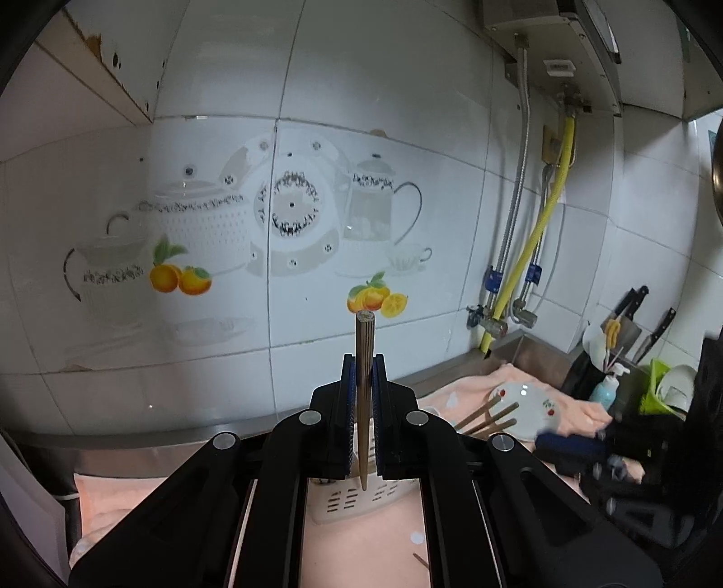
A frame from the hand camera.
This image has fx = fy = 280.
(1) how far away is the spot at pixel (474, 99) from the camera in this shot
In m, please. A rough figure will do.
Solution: 0.33 m.
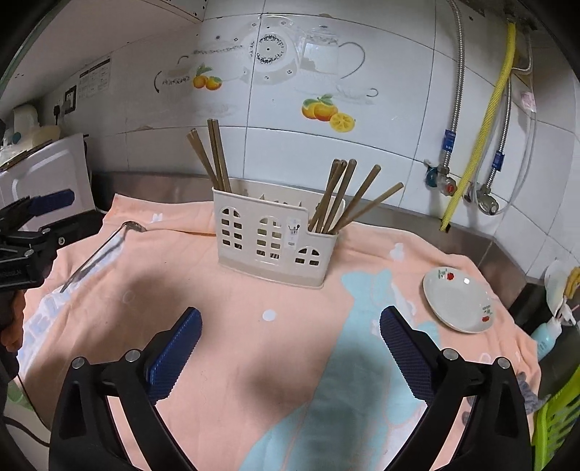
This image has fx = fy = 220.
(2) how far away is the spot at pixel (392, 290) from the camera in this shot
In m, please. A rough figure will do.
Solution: 0.39 m.
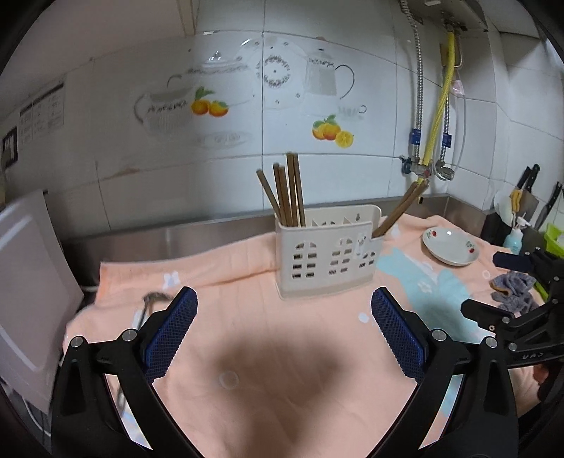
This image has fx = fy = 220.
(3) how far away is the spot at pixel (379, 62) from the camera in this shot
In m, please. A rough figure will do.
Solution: 0.35 m.
